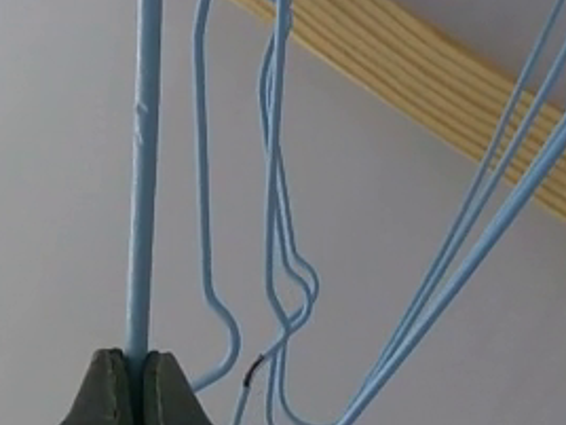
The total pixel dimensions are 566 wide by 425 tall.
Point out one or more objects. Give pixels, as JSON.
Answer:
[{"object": "blue hanger", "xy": [144, 70]}]

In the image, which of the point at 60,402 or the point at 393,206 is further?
the point at 60,402

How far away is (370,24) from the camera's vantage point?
1.597ft

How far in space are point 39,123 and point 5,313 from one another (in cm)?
13.8

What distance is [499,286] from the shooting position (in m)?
0.523

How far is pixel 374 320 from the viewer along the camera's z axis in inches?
21.10

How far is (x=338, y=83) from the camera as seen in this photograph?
0.520 metres

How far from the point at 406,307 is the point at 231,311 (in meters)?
0.111

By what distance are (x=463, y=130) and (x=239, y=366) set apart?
0.678 feet

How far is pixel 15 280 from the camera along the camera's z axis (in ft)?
1.850

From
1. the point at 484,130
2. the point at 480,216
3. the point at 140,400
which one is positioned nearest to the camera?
the point at 140,400

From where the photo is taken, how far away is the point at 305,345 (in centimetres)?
54.4

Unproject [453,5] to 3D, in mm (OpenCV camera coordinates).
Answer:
(95, -118, 503)

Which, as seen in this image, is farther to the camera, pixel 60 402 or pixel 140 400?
pixel 60 402

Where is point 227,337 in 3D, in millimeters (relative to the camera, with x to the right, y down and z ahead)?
(-38, 83, 549)

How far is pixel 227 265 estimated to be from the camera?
1.784 ft

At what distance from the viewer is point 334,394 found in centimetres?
54.5

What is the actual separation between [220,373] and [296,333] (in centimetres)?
5.7
